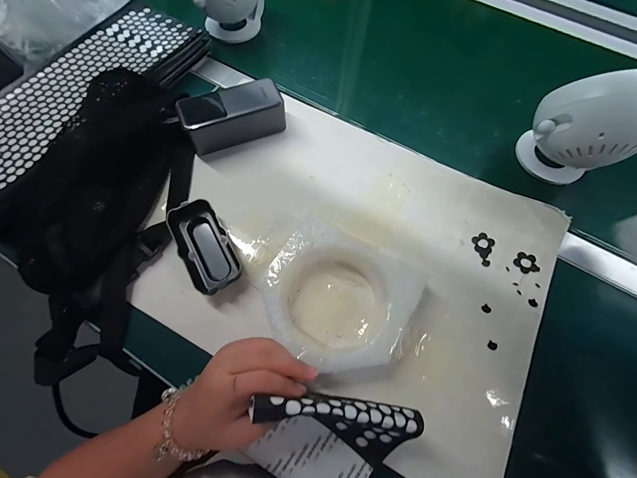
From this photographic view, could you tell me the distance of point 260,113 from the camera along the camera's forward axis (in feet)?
1.194

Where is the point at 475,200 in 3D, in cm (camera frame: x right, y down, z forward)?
(20.6, -5.0, 37.1)

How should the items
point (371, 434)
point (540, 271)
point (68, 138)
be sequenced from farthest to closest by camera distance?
point (540, 271) > point (68, 138) > point (371, 434)

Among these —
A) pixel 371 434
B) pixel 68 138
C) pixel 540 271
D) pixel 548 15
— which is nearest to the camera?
pixel 371 434

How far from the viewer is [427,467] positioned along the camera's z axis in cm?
25.3

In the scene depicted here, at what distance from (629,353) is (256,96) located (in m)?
0.536

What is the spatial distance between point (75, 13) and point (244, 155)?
0.327 meters

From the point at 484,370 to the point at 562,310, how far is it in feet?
0.692

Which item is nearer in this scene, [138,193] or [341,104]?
[138,193]

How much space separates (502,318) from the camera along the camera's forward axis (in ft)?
1.035

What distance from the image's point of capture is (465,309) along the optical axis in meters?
0.319

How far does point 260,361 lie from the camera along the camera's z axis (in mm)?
215

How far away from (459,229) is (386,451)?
0.839 feet

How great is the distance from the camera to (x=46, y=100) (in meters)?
0.361

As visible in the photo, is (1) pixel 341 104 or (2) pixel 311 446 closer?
(2) pixel 311 446

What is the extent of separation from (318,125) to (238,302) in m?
0.272

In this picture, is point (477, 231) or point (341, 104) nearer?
point (477, 231)

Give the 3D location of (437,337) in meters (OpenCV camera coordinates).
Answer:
(0.128, 0.106, 0.305)

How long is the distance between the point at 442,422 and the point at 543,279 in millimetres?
204

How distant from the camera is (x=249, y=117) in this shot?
0.364m

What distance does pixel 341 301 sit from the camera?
12.45 inches

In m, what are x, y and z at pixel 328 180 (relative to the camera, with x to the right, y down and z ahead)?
(0.013, -0.078, 0.378)

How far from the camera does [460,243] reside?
349mm
